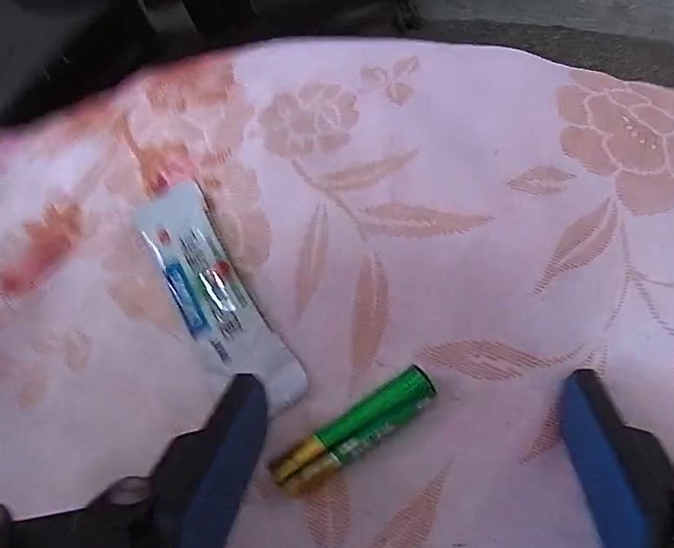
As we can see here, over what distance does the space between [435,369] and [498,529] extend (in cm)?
3.9

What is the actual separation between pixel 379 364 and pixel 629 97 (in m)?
0.108

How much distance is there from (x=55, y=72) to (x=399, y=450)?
53.17 inches

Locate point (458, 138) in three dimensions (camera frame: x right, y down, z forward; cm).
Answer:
(3.4, -3.9, 14.5)

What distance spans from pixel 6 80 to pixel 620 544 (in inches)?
54.71

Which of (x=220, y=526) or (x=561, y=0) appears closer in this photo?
(x=220, y=526)

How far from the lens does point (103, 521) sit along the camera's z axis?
70mm

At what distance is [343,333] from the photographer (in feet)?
0.424

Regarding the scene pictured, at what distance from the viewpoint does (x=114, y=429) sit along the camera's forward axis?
124 millimetres

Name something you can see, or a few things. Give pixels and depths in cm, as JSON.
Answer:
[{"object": "flattened toothpaste tube", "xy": [215, 290], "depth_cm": 14.5}, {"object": "floral tabletop", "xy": [590, 238], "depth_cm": 11.8}]

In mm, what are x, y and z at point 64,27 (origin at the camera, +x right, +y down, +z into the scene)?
(-728, -618, 1136)

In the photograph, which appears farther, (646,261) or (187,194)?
(187,194)

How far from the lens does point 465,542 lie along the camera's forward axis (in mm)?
93

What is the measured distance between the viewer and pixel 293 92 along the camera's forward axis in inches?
6.89

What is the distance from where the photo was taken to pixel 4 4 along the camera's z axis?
96.4 cm

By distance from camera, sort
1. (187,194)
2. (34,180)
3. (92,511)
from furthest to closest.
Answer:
(34,180), (187,194), (92,511)

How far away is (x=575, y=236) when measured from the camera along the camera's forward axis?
0.393 ft

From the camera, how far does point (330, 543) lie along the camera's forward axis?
0.100 m
